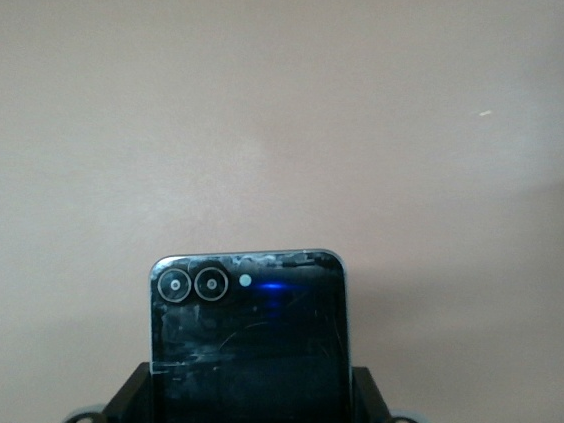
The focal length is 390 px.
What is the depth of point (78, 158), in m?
0.30
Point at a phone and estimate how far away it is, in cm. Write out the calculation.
Position in the image: (251, 368)
Opposite edges: (151, 367), (349, 363)
Span in the image = sqrt((349 - 151)**2 + (367 - 363)**2) = 198 px
True span ~ 7.4 cm
Depth = focal length * true span / span in the image = 390 * 7.4 / 198 = 14.6 cm
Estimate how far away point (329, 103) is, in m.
0.31
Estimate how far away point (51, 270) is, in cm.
30.0
